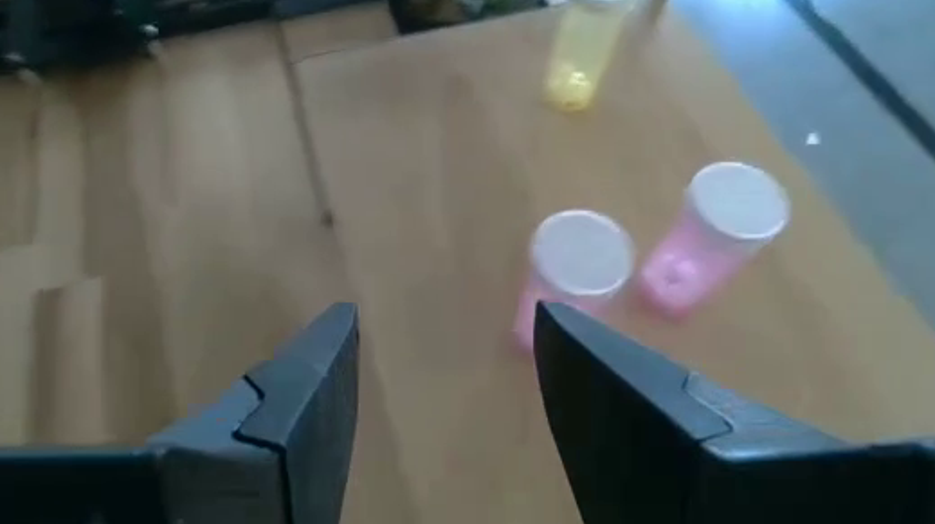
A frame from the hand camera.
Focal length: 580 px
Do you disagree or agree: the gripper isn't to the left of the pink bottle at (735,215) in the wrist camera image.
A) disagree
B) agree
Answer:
A
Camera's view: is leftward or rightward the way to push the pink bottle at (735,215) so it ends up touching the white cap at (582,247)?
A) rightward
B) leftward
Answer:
B
